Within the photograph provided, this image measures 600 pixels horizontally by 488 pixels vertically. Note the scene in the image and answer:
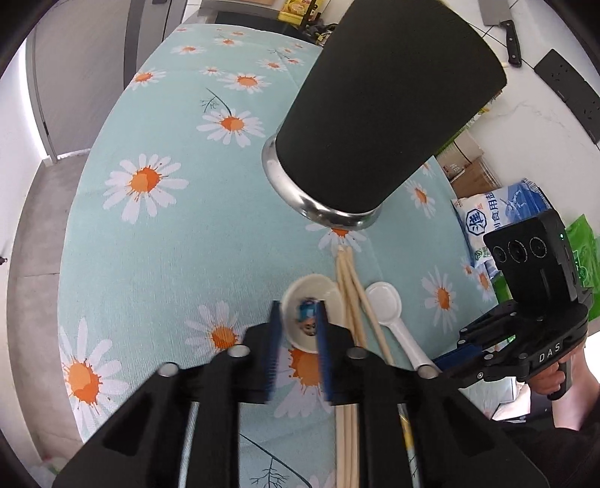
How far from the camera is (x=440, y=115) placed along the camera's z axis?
0.300 ft

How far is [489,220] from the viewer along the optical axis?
0.253 meters

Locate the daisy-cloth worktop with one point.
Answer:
(158,240)

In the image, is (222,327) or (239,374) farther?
(222,327)

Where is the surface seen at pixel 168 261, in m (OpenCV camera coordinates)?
(-0.075, 0.006, 0.116)

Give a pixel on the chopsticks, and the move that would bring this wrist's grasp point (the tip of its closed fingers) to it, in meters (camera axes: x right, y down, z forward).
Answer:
(351, 297), offset (0.034, -0.004, 0.022)

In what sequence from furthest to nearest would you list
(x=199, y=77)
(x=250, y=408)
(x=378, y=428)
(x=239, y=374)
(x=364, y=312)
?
(x=199, y=77) → (x=364, y=312) → (x=250, y=408) → (x=239, y=374) → (x=378, y=428)

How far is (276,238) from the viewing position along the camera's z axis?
0.498 ft

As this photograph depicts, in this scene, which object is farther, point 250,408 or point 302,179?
point 302,179

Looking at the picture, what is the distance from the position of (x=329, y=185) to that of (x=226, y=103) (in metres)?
0.150

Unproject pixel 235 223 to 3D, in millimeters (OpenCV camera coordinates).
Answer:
(-42, -18, 145)

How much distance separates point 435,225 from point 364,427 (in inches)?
10.27

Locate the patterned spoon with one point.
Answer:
[313, 300]

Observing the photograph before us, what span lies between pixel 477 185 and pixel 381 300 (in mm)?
283

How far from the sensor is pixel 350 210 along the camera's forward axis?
0.172 meters

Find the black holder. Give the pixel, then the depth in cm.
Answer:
[379,113], 10.1 cm

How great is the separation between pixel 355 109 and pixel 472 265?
0.273 meters

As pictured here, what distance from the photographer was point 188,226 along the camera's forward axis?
5.11 inches

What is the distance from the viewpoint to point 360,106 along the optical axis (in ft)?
0.337

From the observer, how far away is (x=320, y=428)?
0.108 meters

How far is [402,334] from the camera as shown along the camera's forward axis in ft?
0.484
